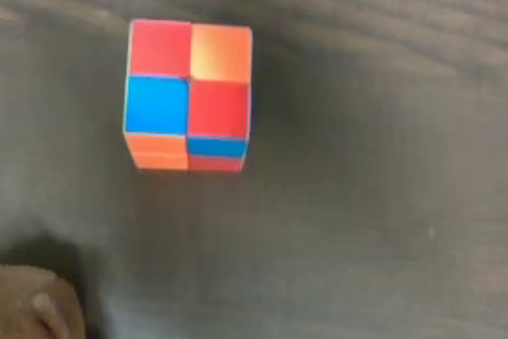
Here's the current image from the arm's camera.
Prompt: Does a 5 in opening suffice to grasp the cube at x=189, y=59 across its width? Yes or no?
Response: yes

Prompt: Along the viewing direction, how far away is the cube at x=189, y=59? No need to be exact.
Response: around 24 cm

